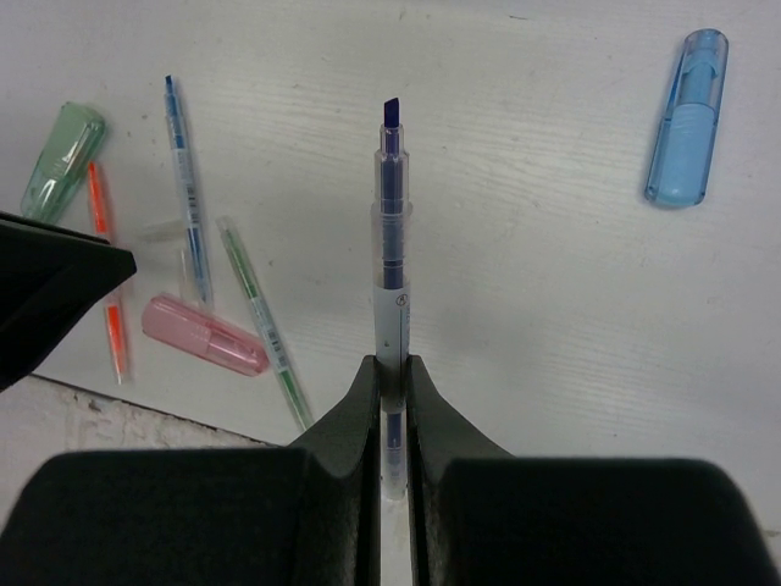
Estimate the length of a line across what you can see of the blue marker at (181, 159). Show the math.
True size ≈ 14.2 cm
Opposite edges: (167, 76), (206, 307)
Size in the image = √((206 - 167)² + (307 - 76)²) = 234 px
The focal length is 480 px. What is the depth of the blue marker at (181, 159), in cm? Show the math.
Depth = focal length · true size / size in the image = 480 · 14.2 / 234 = 29.1 cm
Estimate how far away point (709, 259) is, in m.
0.25
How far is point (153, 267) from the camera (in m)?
0.31
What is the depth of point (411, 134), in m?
0.27
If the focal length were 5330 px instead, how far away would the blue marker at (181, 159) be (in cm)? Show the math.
Depth = focal length · true size / size in the image = 5330 · 14.2 / 234 = 323.4 cm
